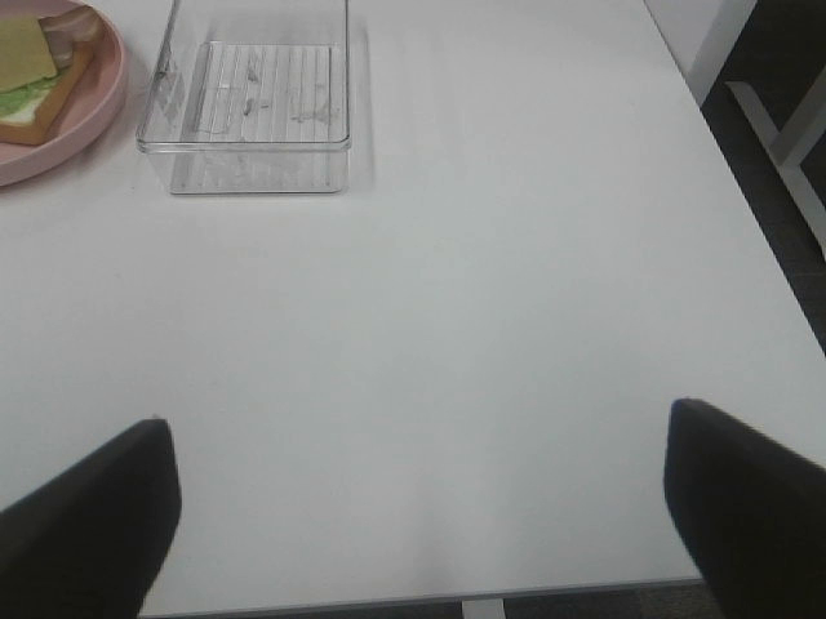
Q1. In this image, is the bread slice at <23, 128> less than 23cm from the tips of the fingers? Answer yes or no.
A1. No

